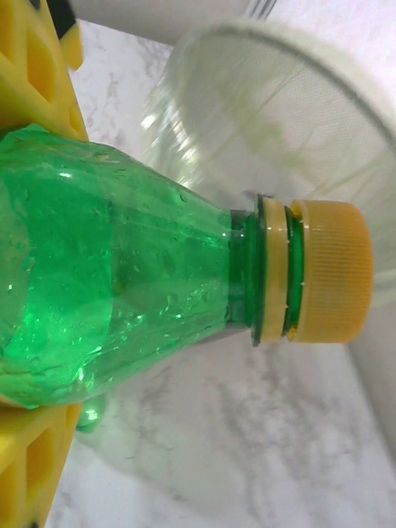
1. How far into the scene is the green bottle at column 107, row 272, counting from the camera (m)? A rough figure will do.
Depth: 0.07 meters.
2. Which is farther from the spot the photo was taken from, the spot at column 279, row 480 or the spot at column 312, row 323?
The spot at column 279, row 480 is farther.
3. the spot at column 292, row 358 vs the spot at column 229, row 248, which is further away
The spot at column 292, row 358, I'd say.
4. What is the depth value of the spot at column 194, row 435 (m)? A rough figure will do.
0.40 meters or so.
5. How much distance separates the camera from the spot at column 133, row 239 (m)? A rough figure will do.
Maybe 0.07 meters.
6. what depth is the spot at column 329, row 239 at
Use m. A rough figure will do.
Depth: 0.07 meters.
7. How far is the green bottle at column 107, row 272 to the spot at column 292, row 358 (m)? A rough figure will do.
The distance is about 0.50 meters.
